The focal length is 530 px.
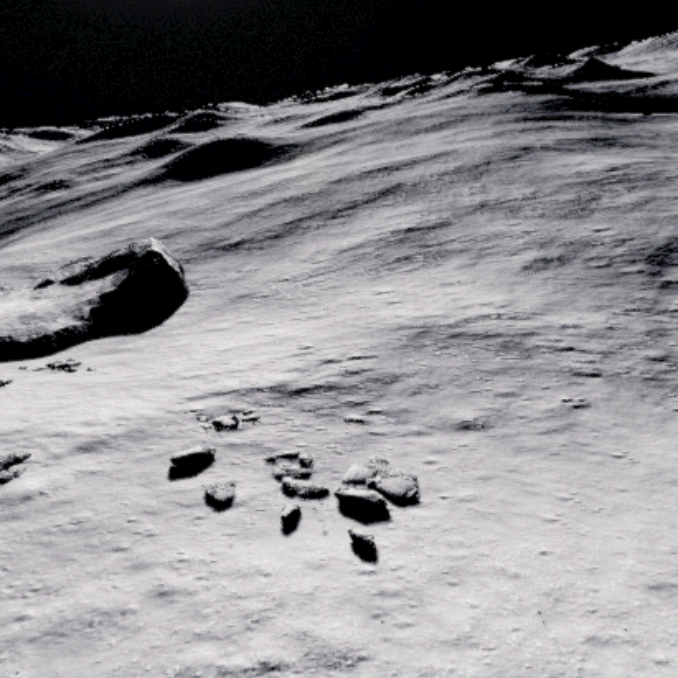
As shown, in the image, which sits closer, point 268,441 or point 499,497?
point 499,497

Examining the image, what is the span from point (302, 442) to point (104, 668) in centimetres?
921

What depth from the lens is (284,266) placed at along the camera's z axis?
5246cm

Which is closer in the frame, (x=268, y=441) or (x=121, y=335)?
(x=268, y=441)

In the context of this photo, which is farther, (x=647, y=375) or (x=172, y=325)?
(x=172, y=325)

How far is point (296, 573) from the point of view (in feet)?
39.2

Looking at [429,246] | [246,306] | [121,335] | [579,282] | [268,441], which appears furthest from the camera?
[429,246]

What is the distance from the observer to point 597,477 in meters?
15.6

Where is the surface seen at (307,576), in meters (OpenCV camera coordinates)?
(-0.65, 4.92, 11.83)

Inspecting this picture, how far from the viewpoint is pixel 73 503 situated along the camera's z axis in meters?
14.9

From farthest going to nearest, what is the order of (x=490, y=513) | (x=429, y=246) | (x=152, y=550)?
(x=429, y=246)
(x=490, y=513)
(x=152, y=550)

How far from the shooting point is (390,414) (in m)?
20.0

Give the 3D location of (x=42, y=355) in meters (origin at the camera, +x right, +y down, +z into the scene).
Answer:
(-18.74, 0.87, 34.03)

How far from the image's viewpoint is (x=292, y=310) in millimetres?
36702

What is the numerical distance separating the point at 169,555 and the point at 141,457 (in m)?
5.52

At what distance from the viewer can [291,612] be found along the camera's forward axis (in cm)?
1082

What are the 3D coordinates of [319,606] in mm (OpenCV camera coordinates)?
(-375, 5117, 10980)

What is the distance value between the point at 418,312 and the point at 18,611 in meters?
23.7

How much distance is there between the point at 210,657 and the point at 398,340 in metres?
18.5

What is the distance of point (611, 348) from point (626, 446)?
8372 mm

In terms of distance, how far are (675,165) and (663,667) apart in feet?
212

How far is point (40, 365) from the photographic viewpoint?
3090 cm

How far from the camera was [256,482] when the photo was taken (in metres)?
15.8
